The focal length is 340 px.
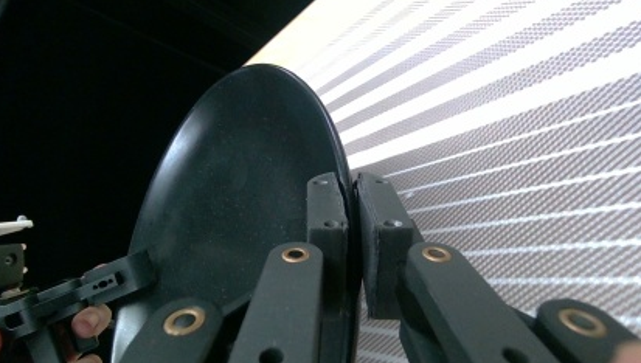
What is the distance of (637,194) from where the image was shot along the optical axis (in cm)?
12.1

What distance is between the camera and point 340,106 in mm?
275

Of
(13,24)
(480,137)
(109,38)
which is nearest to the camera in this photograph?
(480,137)

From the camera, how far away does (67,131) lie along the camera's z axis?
3.241 feet

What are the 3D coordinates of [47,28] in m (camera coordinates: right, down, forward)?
(-0.814, -0.456, 0.995)

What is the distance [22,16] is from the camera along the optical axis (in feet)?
3.17

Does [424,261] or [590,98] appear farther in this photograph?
[590,98]

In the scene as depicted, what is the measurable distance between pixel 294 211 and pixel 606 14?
0.532 feet

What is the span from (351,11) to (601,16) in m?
0.20

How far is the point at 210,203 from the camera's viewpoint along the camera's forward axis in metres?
0.21

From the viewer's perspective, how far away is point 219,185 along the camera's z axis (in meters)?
0.21

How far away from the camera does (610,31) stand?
0.14 m

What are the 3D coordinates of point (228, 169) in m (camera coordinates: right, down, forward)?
(-0.058, -0.007, 0.212)

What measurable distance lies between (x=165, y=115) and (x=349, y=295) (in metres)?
1.25

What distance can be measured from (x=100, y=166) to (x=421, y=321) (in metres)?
1.19

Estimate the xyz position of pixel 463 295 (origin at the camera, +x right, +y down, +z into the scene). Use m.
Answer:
(0.024, 0.019, 0.057)

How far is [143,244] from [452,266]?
223 millimetres

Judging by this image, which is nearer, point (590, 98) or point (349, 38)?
point (590, 98)

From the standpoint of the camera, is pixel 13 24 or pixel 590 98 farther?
pixel 13 24

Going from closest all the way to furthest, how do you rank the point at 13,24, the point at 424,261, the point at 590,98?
1. the point at 424,261
2. the point at 590,98
3. the point at 13,24

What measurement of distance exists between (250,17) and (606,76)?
1444 millimetres

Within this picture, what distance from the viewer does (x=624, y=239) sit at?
0.396 feet

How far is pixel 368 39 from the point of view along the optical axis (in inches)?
10.63
